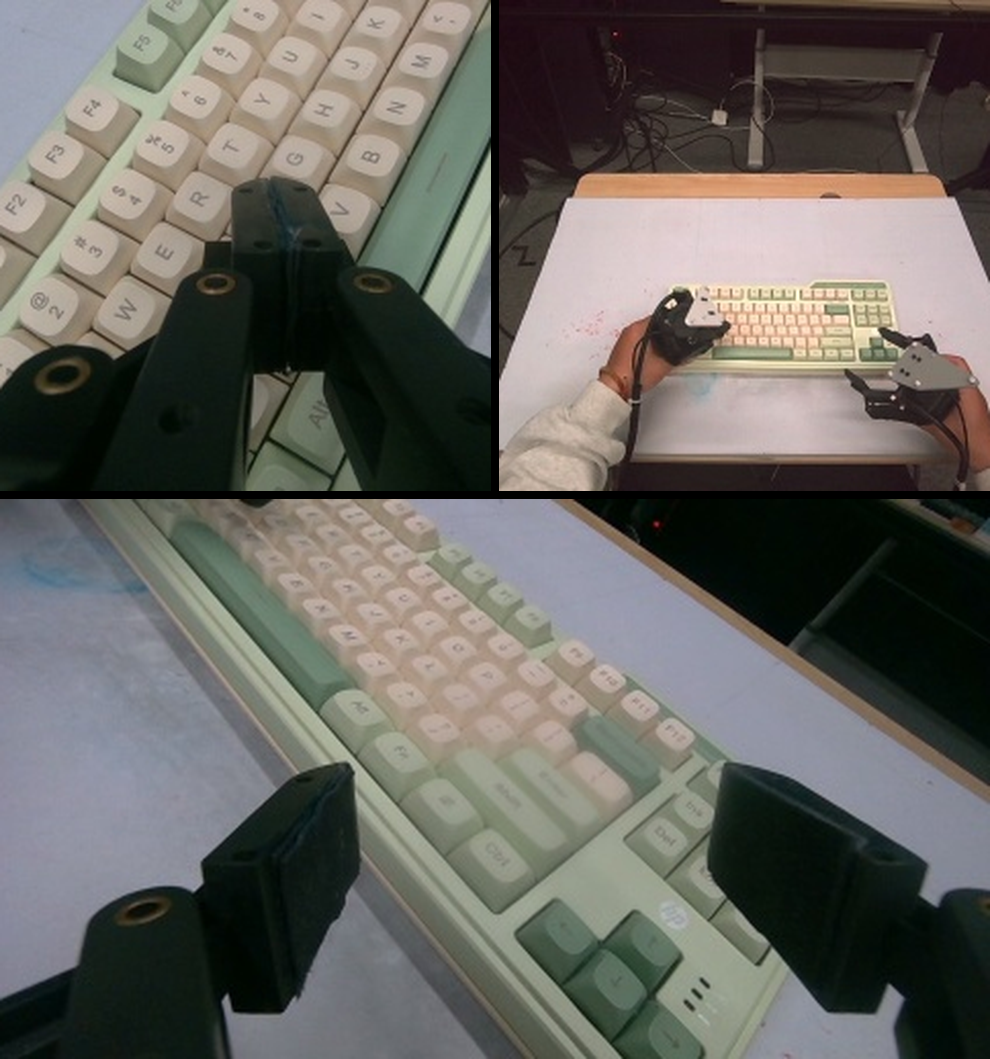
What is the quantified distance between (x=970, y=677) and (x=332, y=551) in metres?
1.656

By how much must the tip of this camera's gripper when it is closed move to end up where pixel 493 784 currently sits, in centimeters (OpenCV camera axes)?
(-0.9, -0.5, 5.7)

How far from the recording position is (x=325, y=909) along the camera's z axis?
8.3 cm

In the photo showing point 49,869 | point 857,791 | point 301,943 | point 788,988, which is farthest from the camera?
point 857,791

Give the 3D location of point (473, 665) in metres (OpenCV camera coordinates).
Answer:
(-0.009, -0.047, 0.213)

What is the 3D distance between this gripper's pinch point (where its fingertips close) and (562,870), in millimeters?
57

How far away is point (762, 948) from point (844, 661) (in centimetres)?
161.4

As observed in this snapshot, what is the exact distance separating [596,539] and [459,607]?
283 mm

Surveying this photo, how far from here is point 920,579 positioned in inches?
49.31

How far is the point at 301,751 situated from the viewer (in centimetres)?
17.0

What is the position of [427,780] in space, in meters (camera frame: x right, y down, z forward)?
(-0.021, 0.000, 0.167)

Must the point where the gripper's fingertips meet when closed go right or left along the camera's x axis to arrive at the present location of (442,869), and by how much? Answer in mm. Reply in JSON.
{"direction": "left", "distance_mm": 24}

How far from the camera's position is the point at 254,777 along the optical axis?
17.7cm

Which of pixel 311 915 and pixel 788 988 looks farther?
pixel 788 988

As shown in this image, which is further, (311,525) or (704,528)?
(704,528)

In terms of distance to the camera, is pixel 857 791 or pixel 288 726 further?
pixel 857 791

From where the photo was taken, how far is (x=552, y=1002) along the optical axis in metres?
0.134

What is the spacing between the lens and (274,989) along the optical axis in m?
0.068

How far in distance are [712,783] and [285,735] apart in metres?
0.160

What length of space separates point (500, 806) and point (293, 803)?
90mm

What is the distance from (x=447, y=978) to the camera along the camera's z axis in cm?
15.3

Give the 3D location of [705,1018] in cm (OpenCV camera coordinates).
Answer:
(6.1, 6.9, 14.5)

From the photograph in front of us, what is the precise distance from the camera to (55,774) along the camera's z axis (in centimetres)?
15.4

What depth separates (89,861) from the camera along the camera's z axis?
14.1 cm

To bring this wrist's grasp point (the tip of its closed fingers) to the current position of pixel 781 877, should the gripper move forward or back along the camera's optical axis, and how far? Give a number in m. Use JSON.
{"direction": "back", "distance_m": 0.030}

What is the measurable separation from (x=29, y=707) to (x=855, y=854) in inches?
8.97

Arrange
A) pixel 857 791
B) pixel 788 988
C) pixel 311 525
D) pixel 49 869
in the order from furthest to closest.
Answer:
pixel 857 791
pixel 311 525
pixel 788 988
pixel 49 869
